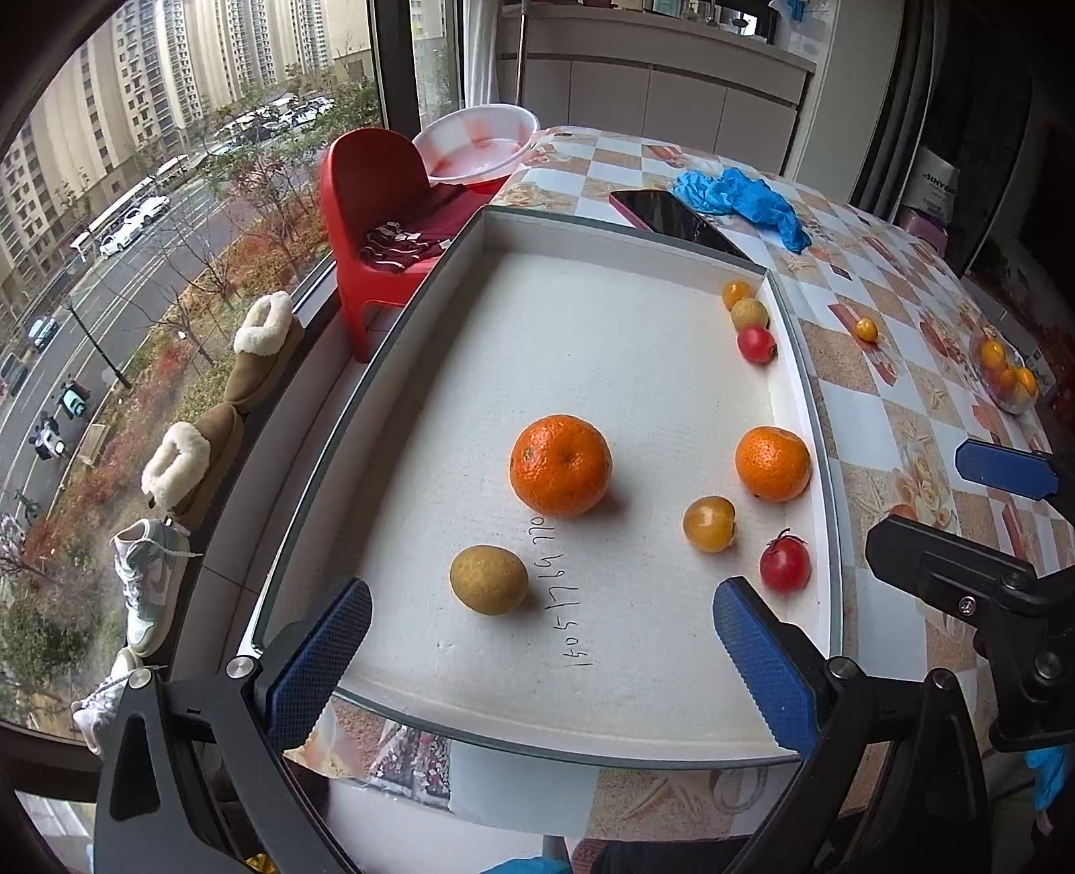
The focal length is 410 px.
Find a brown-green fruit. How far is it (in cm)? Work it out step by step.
Location: (489, 580)
Edge pixels: (449, 580), (528, 580)
Span in the image = 528 - 449 = 79 px
Physical span ≈ 2.7 cm
Depth = focal length · physical span / span in the image = 410 · 2.7 / 79 = 14.0 cm
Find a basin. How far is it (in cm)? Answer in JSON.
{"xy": [478, 142], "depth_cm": 102.4}
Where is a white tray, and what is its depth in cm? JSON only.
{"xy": [605, 730], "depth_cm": 12.9}
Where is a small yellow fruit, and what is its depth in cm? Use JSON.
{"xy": [865, 328], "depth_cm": 25.1}
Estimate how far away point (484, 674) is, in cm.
13.8
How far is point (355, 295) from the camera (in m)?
0.787
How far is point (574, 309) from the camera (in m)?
0.243
